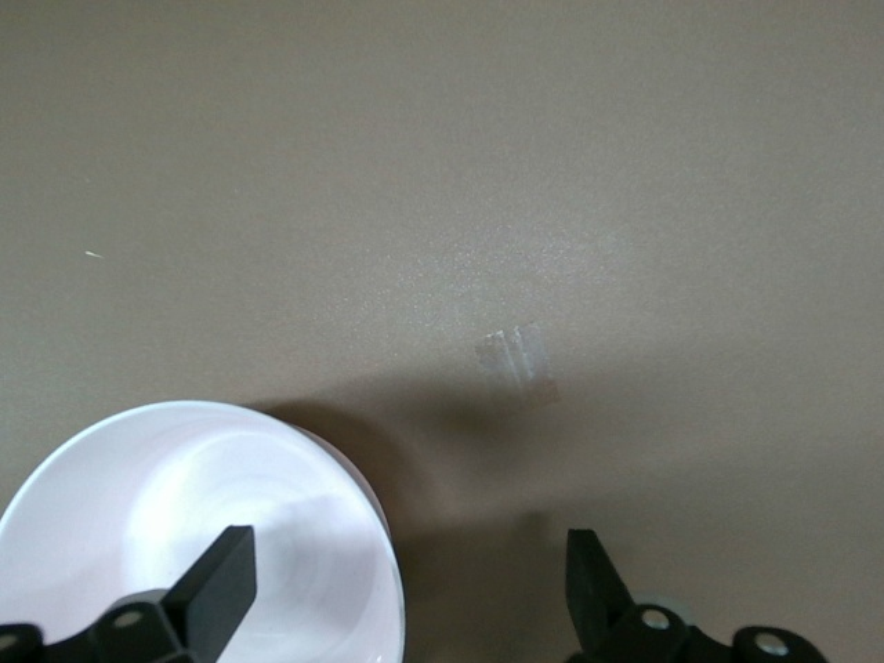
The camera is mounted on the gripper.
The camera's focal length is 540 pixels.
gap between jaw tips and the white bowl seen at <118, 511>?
10 centimetres
